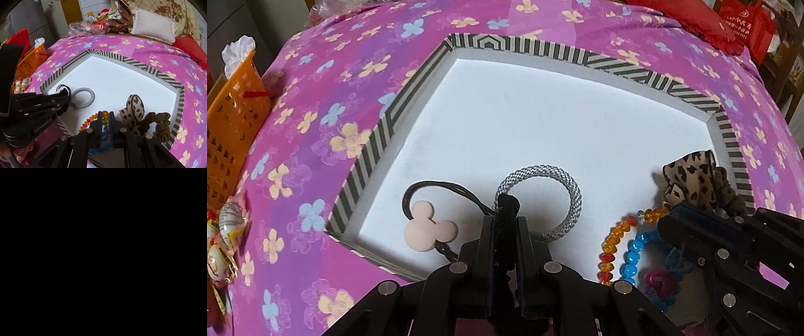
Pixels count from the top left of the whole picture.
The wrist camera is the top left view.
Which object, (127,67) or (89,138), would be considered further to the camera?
(127,67)

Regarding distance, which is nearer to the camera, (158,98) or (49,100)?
(49,100)

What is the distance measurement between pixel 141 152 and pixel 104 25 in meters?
0.862

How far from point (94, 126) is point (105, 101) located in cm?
9.9

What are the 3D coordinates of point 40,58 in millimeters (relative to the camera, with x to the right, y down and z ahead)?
(-400, -178, 397)

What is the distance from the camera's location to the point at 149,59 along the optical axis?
26.4 centimetres

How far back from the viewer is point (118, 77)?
21.6 centimetres

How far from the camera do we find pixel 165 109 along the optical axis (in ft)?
0.452

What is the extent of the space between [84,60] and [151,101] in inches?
10.17

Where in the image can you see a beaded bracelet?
[105,116]

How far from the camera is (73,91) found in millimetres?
211

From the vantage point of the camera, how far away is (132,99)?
0.357 feet

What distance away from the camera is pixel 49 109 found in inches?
3.76

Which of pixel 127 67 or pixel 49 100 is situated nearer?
pixel 49 100

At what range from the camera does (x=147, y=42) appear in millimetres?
365

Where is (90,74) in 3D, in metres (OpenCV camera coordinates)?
(-0.038, -0.028, 0.243)

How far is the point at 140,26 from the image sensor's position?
1.787 ft

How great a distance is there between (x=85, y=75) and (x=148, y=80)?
0.581 feet
